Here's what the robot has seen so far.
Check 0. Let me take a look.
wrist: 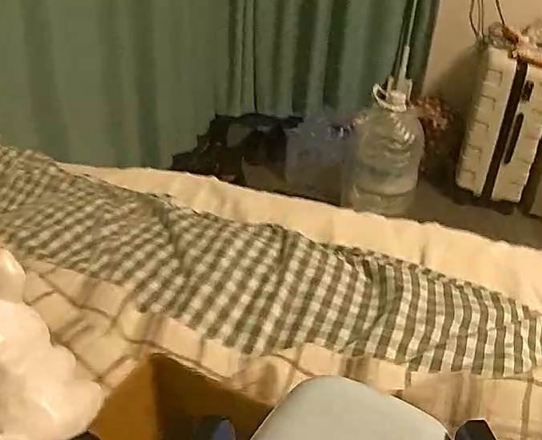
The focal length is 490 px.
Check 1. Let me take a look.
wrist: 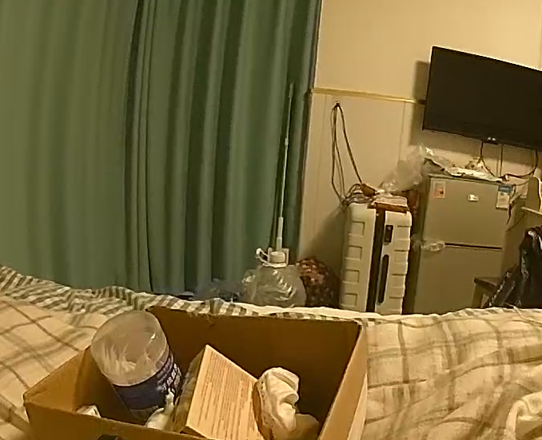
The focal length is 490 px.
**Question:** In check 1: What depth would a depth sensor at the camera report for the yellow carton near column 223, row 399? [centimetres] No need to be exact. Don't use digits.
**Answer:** Thirty-six centimetres

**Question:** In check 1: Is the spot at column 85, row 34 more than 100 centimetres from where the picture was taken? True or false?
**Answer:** True

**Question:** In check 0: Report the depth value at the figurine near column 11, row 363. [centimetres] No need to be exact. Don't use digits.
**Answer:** Fourteen centimetres

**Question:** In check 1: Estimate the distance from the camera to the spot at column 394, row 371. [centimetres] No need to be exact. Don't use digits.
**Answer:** Forty-seven centimetres

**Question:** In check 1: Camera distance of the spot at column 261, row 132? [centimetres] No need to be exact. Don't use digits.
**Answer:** Two hundred fifty-two centimetres

